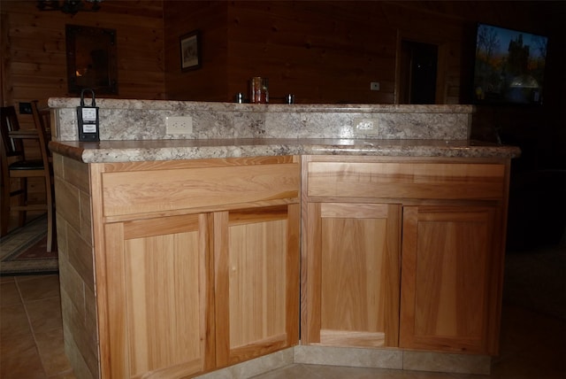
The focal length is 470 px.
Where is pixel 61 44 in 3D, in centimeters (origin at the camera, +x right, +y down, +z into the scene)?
(-248, -162, 525)

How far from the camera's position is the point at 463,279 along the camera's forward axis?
1831 millimetres

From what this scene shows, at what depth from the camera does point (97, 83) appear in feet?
18.0

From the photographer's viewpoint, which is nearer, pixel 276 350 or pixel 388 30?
pixel 276 350

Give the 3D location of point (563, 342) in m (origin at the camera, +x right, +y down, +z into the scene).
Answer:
(1.31, 0.71, 2.19)

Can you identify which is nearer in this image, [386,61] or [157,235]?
[157,235]

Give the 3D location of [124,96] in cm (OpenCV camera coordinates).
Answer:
(-194, -114, 573)

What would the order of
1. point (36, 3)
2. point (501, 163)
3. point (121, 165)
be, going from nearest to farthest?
point (121, 165) < point (501, 163) < point (36, 3)

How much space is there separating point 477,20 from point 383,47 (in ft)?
6.26

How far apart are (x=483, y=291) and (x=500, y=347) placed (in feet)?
1.58

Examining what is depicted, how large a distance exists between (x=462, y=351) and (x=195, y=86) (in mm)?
4004

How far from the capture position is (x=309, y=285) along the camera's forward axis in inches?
73.4

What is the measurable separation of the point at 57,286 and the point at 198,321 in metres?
1.70

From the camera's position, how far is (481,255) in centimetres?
182

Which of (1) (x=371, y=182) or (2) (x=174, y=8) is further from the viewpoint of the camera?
(2) (x=174, y=8)

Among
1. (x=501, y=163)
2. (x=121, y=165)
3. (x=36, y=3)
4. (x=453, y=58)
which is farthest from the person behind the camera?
(x=453, y=58)

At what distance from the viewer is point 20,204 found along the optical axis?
185 inches

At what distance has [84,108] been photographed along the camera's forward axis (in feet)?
5.73

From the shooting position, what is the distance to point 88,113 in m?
1.75

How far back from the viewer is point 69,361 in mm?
2008

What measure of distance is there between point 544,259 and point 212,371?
9.31 feet

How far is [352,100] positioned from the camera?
17.9 ft

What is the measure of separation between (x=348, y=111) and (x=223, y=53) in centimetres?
260
